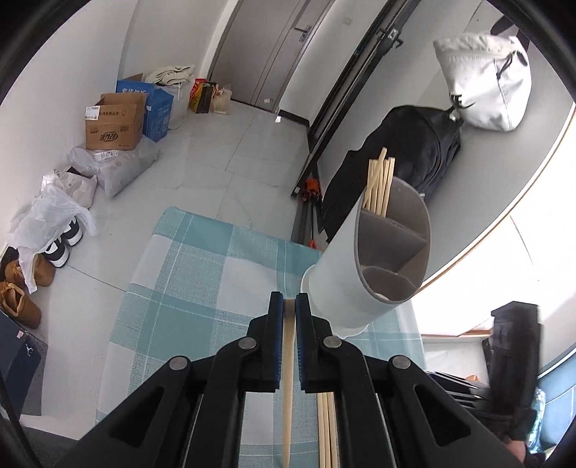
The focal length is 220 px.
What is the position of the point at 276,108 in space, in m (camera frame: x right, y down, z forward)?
(-0.121, -1.487, 2.067)

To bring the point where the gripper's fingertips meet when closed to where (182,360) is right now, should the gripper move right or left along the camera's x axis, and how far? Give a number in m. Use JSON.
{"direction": "left", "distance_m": 0.037}

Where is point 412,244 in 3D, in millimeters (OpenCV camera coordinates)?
(146, -1, 230)

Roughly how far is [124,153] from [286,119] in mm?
1845

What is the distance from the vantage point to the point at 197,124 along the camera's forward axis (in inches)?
52.35

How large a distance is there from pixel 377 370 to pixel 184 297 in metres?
0.214

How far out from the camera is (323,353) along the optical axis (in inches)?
2.82

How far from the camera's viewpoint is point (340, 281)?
0.707 feet

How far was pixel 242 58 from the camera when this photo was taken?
5.327ft

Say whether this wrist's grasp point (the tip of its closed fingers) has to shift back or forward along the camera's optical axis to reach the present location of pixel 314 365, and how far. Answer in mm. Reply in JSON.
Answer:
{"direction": "back", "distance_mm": 63}

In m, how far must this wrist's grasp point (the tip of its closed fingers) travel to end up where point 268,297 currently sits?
0.144

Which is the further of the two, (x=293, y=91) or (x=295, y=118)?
(x=295, y=118)

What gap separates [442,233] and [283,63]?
2240 mm

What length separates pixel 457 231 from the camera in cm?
37.5

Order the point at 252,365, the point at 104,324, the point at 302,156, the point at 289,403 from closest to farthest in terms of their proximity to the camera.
the point at 252,365 → the point at 289,403 → the point at 104,324 → the point at 302,156

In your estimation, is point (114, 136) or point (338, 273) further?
point (114, 136)

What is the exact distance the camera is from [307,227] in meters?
1.017

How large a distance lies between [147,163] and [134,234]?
414mm

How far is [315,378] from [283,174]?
1334 millimetres

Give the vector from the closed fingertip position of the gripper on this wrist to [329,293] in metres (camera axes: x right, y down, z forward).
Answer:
(0.046, 0.017, 0.102)

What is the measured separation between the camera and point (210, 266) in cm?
26.2

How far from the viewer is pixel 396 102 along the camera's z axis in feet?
2.278

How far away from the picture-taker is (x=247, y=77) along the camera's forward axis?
1.799 m

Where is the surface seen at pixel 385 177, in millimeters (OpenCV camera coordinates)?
(103, -72, 210)

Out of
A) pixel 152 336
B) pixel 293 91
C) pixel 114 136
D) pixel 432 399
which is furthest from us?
pixel 293 91

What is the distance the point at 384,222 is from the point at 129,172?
38.34 inches

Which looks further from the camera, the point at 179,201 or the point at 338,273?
the point at 179,201
